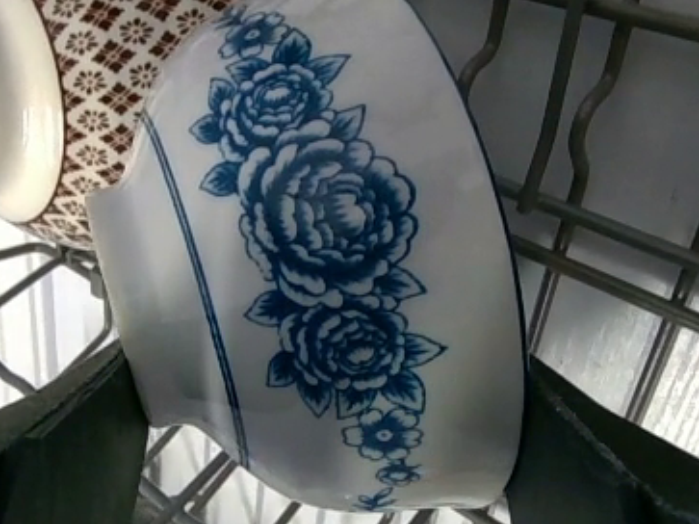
**Question:** Find the depth of pixel column 530, row 511. (in millimetres) Digits only.
**Answer:** 115

**Question:** How much more depth does pixel column 482, row 64 have than pixel column 428, row 70, in millimetres? Digits only.
**Answer:** 72

**Question:** the depth at pixel column 336, row 467, in millimetres? Digits only.
**Answer:** 87

**Question:** Which of pixel column 249, row 189 and pixel column 555, row 24 is at the front, depth-wise?
**Answer:** pixel column 249, row 189

**Question:** what depth is pixel column 39, row 222 at
(in millimetres) Digits only.
**Answer:** 211

